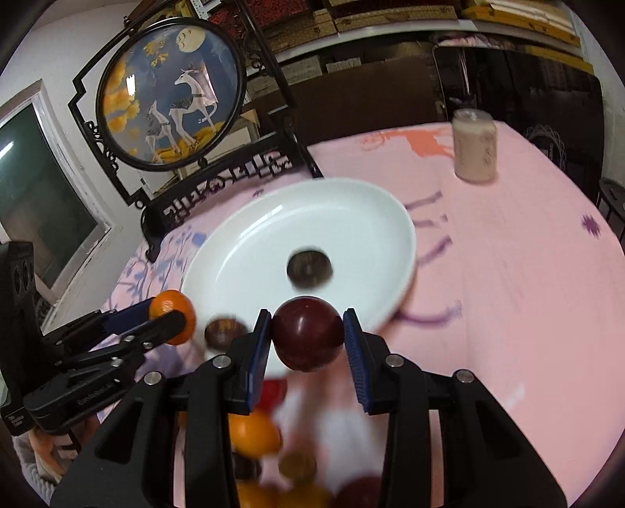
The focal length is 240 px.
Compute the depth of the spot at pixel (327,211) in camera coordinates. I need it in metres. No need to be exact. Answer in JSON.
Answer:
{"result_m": 0.30}
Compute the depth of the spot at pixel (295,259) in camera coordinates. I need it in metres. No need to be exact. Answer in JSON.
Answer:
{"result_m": 0.23}
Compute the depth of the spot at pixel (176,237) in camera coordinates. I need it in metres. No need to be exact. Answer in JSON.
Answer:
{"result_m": 0.44}
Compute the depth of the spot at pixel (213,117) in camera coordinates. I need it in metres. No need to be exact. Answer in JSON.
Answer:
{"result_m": 0.35}
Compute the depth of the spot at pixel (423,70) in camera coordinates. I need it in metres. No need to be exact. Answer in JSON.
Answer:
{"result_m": 0.67}
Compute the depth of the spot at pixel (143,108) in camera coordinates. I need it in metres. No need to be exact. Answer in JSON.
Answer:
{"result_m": 0.30}
